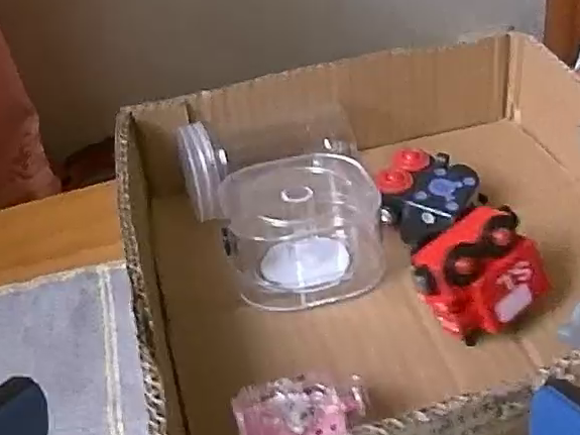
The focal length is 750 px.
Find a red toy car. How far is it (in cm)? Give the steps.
Location: (479, 275)
Edge pixels: (432, 310), (528, 238)
Size in the image = sqrt((528 - 432)**2 + (310 - 238)**2) = 120 px
Physical size ~ 5.3 cm
Depth = focal length * physical size / size in the image = 750 * 5.3 / 120 = 33.1 cm
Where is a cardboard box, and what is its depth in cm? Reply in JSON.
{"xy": [446, 434], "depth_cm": 23.5}
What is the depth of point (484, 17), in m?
1.052
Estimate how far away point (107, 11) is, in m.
0.925
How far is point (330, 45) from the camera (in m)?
1.029
